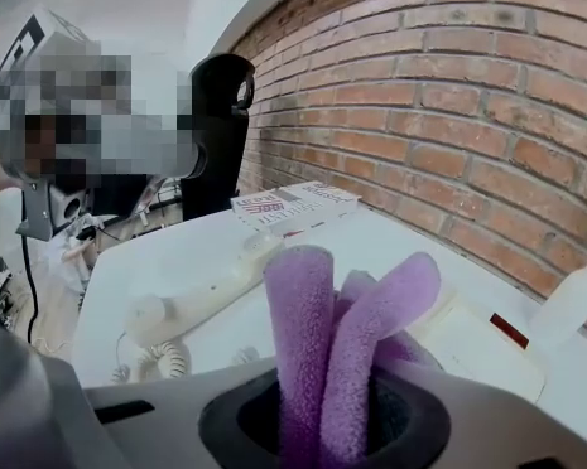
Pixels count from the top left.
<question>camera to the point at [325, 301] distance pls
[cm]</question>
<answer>~8.1 centimetres</answer>
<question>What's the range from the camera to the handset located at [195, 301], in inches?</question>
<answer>~7.6 inches</answer>
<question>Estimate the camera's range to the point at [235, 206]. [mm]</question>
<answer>~416 millimetres</answer>
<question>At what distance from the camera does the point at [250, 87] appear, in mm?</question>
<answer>~573 millimetres</answer>
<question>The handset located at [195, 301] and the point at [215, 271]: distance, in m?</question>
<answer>~0.082 metres</answer>
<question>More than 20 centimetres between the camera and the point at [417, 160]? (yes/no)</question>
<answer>yes</answer>
